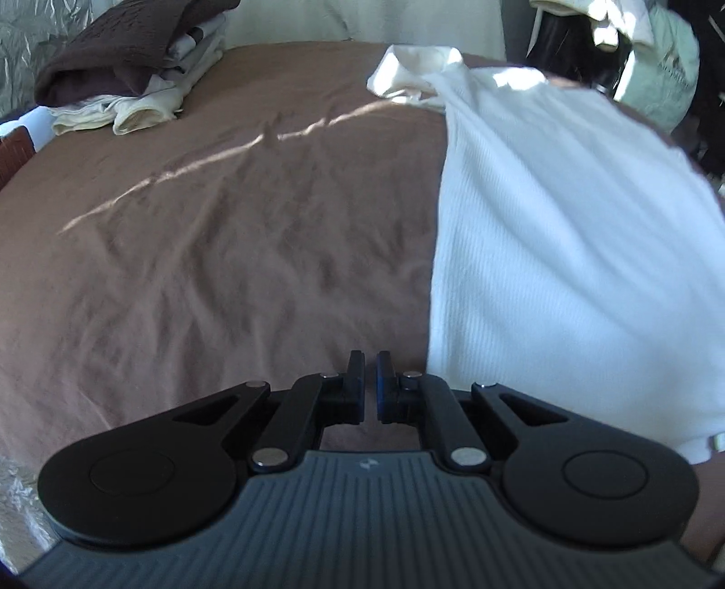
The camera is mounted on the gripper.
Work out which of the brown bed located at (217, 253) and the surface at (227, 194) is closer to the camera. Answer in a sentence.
The brown bed located at (217, 253) is in front.
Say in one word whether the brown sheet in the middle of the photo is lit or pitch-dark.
Lit
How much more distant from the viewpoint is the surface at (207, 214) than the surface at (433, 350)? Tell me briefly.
About 65 mm.
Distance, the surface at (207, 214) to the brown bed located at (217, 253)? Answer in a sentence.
I'd say 51 mm.
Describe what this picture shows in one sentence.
A black two-jawed gripper faces a brown cloth-covered surface with a white ribbed fabric item spread on the right and a pile of folded fabric at the back left.
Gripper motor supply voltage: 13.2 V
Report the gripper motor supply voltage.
The gripper motor supply voltage is 13.2 V.
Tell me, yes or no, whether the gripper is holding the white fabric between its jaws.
No, it isn't.
